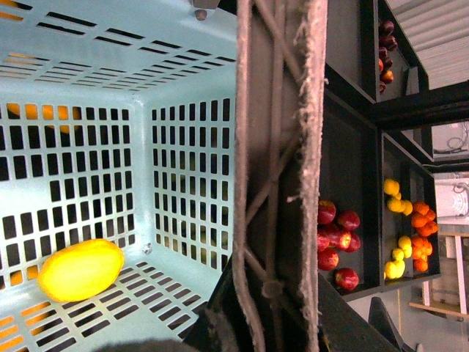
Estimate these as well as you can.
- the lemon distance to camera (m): 0.287
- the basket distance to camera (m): 0.327
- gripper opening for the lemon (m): 0.056
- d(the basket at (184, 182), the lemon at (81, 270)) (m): 0.135
